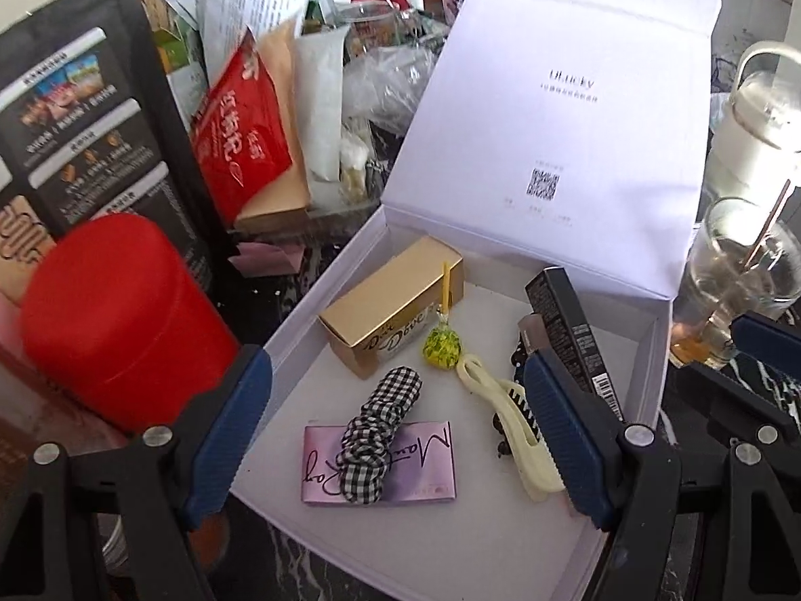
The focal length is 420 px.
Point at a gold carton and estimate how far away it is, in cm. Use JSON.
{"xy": [394, 306], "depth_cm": 25.9}
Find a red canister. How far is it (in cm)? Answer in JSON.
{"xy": [118, 324], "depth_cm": 15.0}
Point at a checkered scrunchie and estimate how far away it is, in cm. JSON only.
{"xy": [363, 462], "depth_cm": 18.6}
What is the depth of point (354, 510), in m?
0.211
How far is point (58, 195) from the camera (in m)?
0.193
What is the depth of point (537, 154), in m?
0.276
